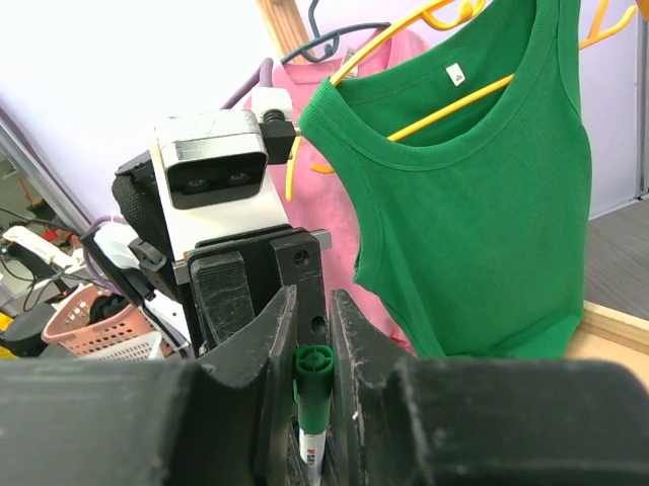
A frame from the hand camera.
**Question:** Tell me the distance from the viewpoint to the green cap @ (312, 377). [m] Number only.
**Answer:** 0.118

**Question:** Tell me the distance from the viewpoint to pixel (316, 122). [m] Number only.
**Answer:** 0.333

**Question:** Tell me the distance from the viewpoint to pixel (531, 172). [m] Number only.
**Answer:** 0.404

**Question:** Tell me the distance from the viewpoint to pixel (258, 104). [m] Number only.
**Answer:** 0.188

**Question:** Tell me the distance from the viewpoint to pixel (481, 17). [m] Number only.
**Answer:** 0.342

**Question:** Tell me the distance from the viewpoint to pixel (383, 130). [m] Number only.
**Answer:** 0.364

